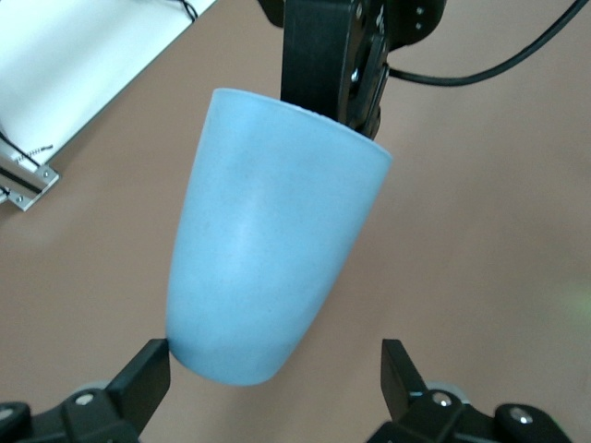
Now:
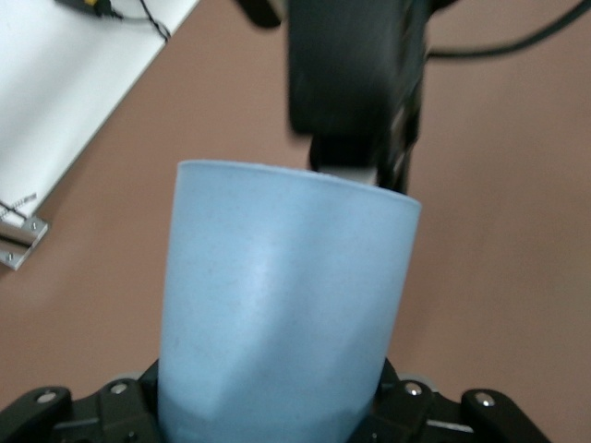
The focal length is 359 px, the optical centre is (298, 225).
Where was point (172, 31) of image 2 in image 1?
[199, 12]
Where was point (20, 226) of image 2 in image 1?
[33, 172]
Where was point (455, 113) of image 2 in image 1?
[447, 131]
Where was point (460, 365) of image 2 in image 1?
[412, 356]
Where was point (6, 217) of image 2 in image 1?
[20, 162]
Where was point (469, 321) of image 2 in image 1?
[427, 319]
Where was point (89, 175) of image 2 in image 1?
[103, 135]
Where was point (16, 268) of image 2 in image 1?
[24, 209]
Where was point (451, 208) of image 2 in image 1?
[428, 216]
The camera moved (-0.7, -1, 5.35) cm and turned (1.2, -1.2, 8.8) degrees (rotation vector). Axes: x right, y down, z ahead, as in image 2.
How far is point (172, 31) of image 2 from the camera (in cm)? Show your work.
Match in image 1: (199, 12)
Lens distortion: small
With the camera's turn undone = (199, 12) rotated by (-1.2, 1.2, -8.8) degrees = (178, 40)
Shift in y = 40 - 31 = 9 px, too small to triangulate
Estimated depth: about 67.3 cm
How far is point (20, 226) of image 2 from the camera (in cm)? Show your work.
Match in image 1: (33, 172)
Lens distortion: small
With the camera's turn undone = (33, 172) rotated by (-1.2, 1.2, -8.8) degrees = (41, 220)
Shift in x = 41 - 20 = 21 px
Pixels from centre = 41 - 298 = -257 px
Depth = (focal length * move right - pixels from centre * move ahead) / shift = (359 * (-0.7) - (-257) * 5.35) / 21 = (-251.3 - (-1374.95)) / 21 = 1123.65 / 21 = 53.5 cm
